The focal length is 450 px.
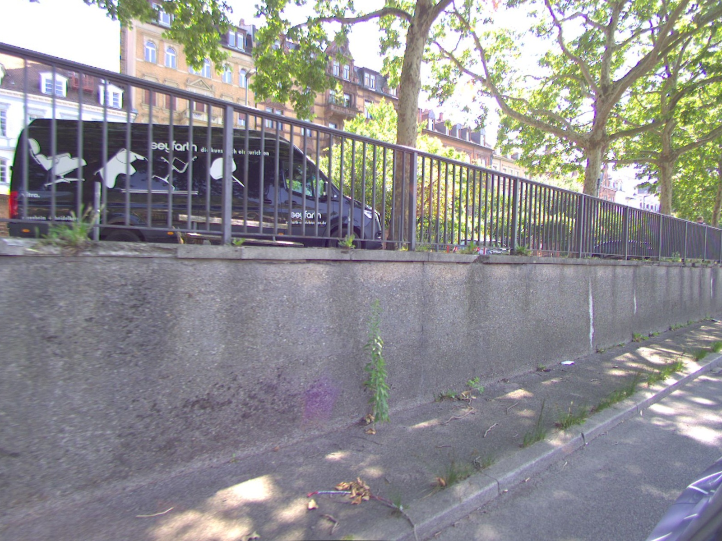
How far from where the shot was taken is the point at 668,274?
963cm

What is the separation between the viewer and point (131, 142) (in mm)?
2741

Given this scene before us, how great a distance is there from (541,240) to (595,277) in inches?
58.7

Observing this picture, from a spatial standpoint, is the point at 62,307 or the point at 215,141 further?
the point at 215,141

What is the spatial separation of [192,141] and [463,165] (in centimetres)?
304

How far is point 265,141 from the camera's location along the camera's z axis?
11.0 feet

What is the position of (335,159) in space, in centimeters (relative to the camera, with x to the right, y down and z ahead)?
(-21, -88, 368)

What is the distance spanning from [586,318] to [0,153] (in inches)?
282

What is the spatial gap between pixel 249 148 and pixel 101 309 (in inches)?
57.5

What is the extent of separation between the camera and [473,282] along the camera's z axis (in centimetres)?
497

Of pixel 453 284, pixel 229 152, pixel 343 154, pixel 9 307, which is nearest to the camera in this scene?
pixel 9 307

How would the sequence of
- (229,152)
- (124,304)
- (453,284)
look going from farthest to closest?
(453,284) → (229,152) → (124,304)

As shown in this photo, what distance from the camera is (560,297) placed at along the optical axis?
6.37 metres

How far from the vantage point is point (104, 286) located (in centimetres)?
252

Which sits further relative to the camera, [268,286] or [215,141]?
[268,286]

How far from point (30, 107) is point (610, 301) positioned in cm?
797

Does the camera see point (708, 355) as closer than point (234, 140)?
No

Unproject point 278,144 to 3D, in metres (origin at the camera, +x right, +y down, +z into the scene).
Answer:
(-0.64, -0.94, 3.44)

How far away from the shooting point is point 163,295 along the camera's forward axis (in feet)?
9.00

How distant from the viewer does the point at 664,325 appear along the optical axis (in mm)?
9402

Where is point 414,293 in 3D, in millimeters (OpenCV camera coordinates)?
(506, 209, 4307)

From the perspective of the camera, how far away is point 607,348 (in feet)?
24.3

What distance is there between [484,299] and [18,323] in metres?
4.26
